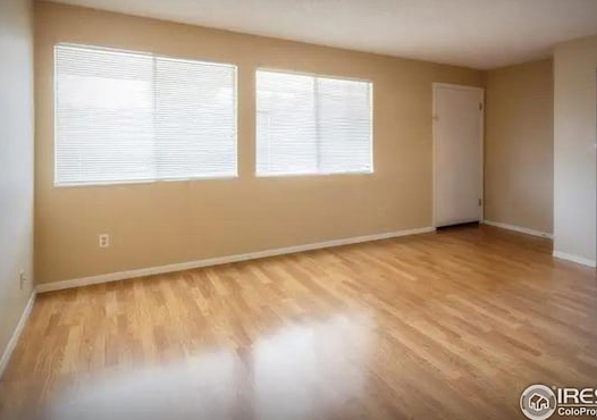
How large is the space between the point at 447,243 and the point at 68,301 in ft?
13.6

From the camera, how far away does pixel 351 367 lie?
81.2 inches

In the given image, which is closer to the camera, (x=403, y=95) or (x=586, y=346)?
(x=586, y=346)

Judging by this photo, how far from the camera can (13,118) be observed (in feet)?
7.60

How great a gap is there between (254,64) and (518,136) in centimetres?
392

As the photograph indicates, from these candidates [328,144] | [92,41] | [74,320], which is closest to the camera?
[74,320]

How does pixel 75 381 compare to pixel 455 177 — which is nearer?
pixel 75 381

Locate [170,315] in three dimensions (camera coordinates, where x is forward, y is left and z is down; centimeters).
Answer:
(274, 93, 76)

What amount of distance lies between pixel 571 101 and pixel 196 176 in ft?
13.1

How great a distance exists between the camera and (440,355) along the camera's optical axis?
2.17m

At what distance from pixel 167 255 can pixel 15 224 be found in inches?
56.7

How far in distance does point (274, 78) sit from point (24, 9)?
225 cm

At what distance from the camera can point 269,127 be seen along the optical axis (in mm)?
4138

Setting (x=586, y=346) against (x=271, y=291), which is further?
(x=271, y=291)

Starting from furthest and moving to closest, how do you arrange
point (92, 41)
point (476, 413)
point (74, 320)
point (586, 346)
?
1. point (92, 41)
2. point (74, 320)
3. point (586, 346)
4. point (476, 413)

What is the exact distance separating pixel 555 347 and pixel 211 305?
228 cm

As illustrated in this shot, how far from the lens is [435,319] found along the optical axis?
2638 mm

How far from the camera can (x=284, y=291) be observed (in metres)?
3.21

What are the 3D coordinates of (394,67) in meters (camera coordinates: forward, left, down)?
(4.92, -1.27, -1.89)

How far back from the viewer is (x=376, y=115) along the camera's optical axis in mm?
4864

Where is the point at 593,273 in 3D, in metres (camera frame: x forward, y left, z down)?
(3.67, -2.85, 0.61)

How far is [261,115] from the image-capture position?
4.08 meters

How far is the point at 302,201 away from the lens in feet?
14.5
